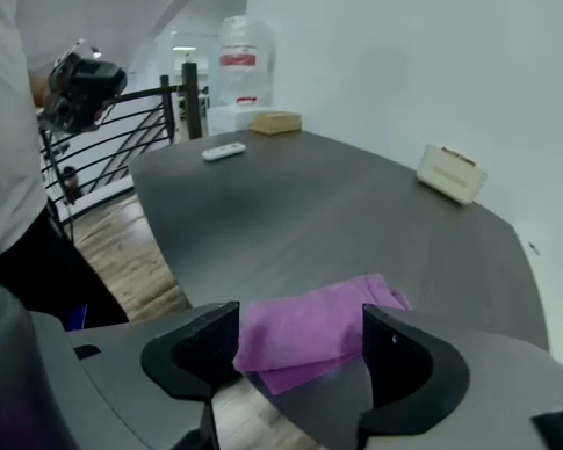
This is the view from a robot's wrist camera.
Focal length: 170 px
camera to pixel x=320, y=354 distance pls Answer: 136 millimetres
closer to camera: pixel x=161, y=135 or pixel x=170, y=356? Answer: pixel x=170, y=356
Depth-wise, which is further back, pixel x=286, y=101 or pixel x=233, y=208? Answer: pixel x=286, y=101
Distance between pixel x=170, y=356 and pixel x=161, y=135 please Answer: 3007 millimetres
